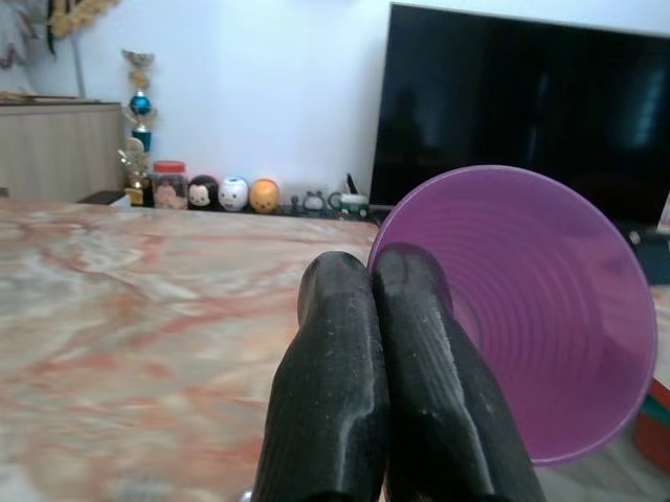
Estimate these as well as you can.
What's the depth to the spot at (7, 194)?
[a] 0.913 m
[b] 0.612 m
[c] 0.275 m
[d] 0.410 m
a
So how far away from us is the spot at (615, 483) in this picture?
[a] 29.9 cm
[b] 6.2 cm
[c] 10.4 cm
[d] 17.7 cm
a
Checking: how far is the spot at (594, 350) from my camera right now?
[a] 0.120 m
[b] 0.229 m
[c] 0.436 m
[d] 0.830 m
a
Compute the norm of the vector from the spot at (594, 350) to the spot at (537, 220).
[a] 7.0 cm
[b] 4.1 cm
b
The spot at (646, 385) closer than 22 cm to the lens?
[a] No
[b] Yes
b
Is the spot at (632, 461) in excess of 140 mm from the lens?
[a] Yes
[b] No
a
